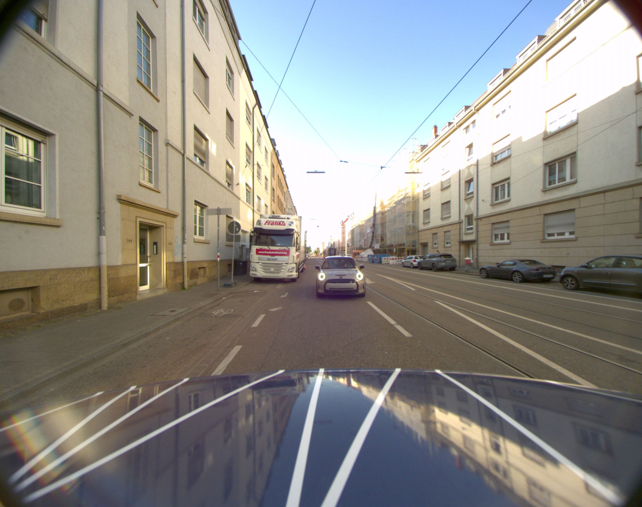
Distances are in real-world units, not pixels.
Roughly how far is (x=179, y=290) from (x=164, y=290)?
32.0 inches

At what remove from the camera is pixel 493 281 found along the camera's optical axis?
13.5 m

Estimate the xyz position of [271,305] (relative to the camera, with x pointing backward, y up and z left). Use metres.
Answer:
(-7.45, -1.63, 1.69)

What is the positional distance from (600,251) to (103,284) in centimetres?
2058

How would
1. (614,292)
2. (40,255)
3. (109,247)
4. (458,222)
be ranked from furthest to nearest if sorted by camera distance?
(458,222)
(614,292)
(109,247)
(40,255)

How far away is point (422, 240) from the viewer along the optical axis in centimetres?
3022

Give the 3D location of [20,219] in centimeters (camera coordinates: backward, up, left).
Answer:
(-422, 68, 565)

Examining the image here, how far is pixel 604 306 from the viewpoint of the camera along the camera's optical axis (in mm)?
7048

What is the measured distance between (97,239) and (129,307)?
2.14 meters

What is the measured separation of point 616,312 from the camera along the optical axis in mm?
6247

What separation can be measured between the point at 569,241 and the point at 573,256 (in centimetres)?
85

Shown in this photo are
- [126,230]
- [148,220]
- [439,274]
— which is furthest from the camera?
[439,274]

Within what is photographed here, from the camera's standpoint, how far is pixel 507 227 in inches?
681

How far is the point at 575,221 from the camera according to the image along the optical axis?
41.5ft

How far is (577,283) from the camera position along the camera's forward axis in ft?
30.7

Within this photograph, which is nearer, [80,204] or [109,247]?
[80,204]

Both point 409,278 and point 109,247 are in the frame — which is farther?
point 409,278

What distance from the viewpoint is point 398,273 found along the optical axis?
61.1 ft

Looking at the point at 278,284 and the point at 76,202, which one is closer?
the point at 76,202

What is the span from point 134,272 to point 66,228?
6.95 feet

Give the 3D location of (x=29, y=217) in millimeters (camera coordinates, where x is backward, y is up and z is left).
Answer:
(-4355, 742, 5664)

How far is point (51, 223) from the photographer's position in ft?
15.0

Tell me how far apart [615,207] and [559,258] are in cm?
351
